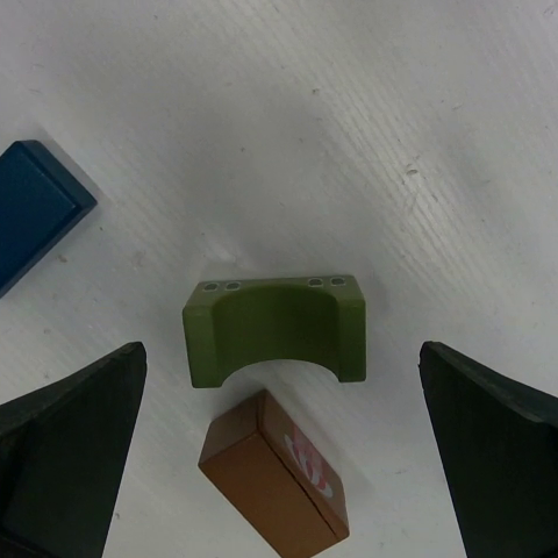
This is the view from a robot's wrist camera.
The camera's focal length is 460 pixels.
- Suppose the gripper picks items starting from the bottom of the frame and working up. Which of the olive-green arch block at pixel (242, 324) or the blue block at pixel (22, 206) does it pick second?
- The blue block.
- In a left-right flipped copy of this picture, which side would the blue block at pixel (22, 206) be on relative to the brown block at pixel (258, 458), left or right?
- Right.
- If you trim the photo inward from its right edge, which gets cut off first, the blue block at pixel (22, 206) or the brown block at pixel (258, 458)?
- The brown block.
